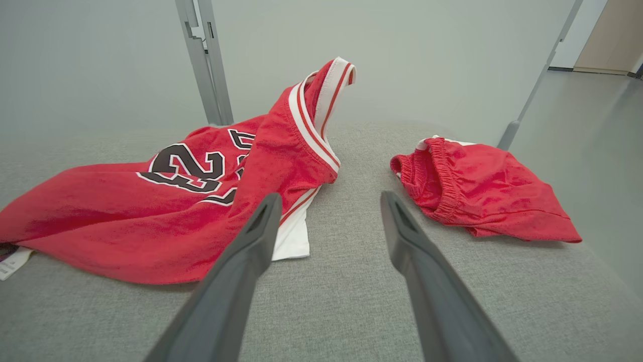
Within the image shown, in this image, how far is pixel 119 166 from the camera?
27.3 cm

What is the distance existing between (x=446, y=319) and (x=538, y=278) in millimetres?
252

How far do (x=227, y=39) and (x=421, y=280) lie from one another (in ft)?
2.342

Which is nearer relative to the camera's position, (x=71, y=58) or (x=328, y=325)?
(x=328, y=325)

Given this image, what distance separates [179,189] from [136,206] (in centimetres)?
3.9

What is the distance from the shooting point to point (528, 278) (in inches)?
9.02

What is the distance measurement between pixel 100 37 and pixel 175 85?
18.9cm

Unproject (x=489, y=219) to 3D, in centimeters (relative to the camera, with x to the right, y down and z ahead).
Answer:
(17.3, 4.0, 25.1)

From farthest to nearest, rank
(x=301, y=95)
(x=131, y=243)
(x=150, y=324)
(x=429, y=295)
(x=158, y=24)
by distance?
(x=158, y=24) > (x=301, y=95) > (x=131, y=243) > (x=150, y=324) > (x=429, y=295)

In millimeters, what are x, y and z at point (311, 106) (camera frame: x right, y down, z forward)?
(-10, -80, 268)

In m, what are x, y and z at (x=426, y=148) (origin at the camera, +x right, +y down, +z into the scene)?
(0.137, -0.042, 0.319)

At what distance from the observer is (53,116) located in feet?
2.173

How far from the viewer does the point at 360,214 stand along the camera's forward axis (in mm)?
276

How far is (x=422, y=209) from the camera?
276 mm

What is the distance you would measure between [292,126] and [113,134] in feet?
1.158

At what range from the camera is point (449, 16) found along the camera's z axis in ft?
2.102

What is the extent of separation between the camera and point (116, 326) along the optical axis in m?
0.179

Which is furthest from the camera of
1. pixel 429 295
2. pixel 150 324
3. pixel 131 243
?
pixel 131 243

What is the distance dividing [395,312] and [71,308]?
0.842 ft

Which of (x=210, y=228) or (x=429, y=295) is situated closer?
(x=429, y=295)

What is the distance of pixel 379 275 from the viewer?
22.2cm

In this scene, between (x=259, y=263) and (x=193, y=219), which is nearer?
(x=259, y=263)

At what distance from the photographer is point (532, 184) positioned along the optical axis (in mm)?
282
